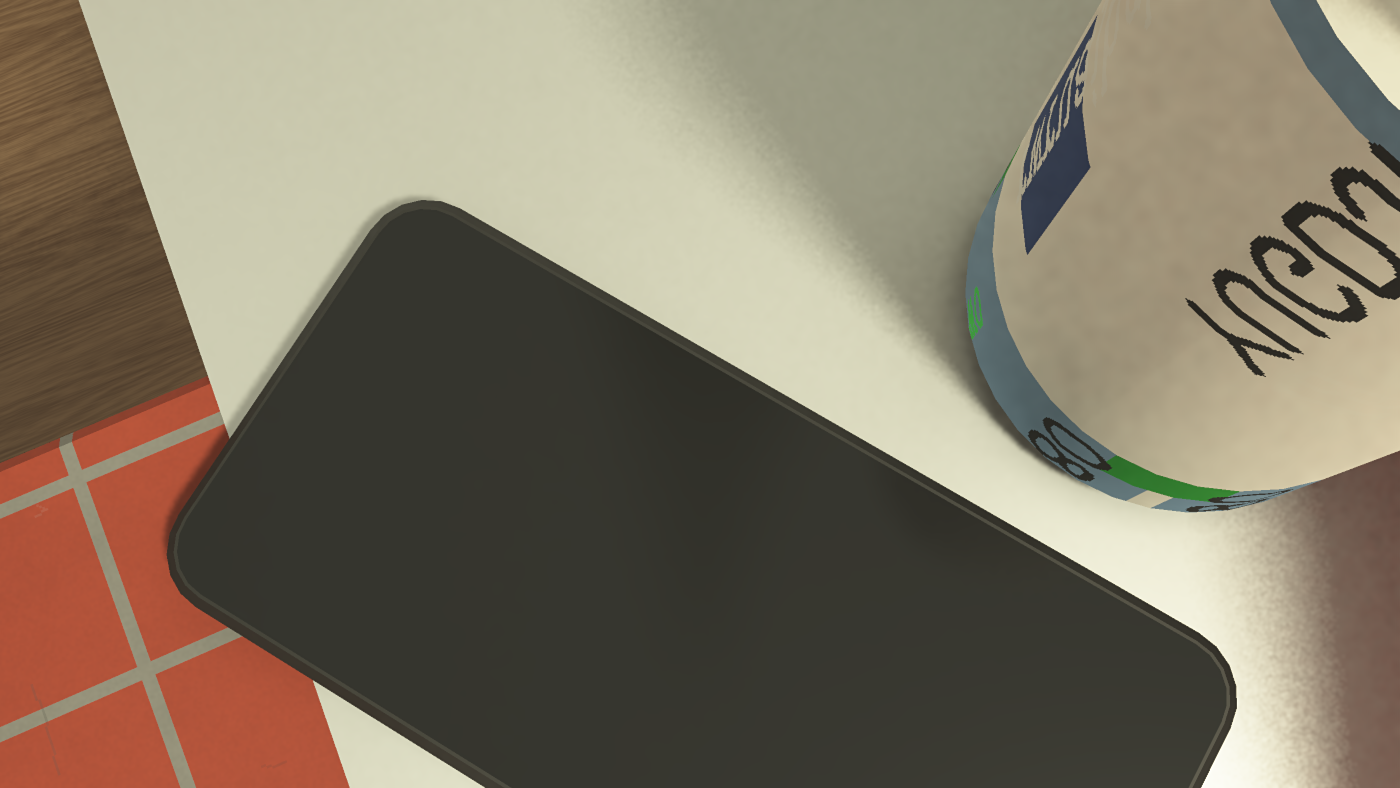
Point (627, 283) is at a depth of 22.0 centimeters.
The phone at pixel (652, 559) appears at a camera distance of 20.3 centimeters.
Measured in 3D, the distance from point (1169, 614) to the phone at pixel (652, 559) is 7.5 centimeters.
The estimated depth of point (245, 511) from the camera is 20.4 centimeters.
